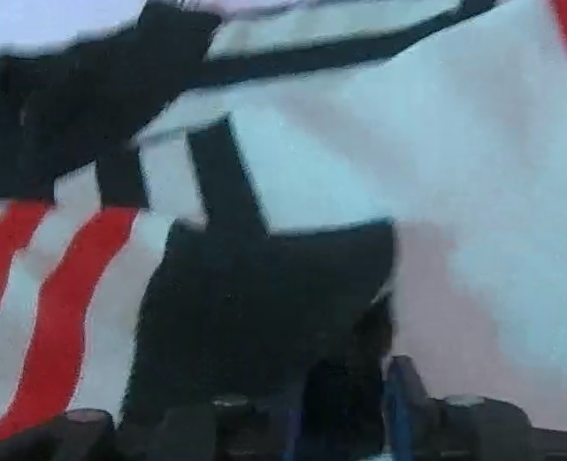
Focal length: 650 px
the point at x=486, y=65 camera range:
0.224 metres.
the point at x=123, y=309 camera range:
0.199 metres.
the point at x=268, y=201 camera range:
0.215 metres.
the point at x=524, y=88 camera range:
0.213 metres.
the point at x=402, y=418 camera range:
0.102 metres.
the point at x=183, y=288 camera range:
0.197 metres.
